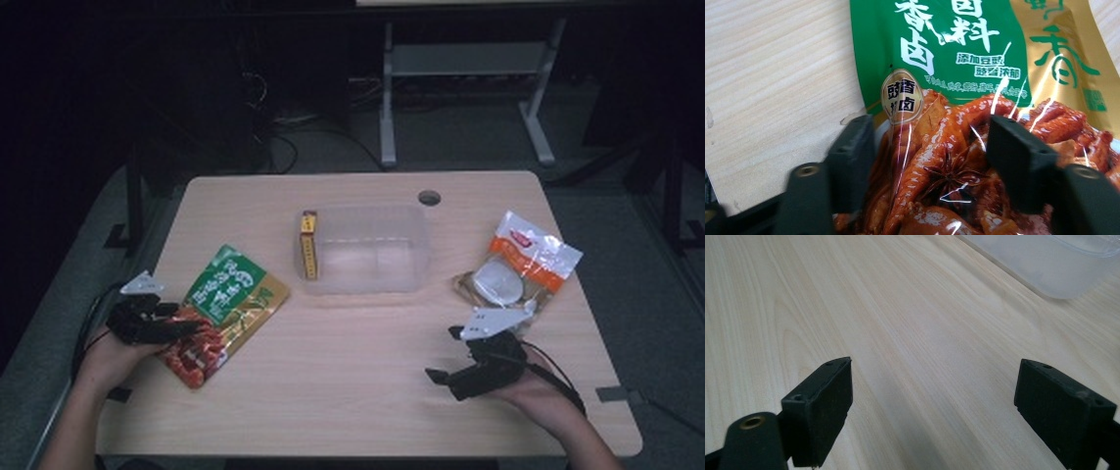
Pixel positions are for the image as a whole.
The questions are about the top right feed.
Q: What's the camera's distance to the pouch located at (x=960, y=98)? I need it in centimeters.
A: 10.8 centimeters
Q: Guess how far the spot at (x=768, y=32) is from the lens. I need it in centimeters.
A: 13.5 centimeters
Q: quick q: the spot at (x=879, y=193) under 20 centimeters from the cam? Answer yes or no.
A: Yes
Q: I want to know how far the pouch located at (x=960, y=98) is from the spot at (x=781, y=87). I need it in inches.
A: 3.9 inches
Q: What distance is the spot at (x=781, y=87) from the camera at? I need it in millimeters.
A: 121 millimeters
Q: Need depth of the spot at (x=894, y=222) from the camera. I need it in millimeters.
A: 86 millimeters
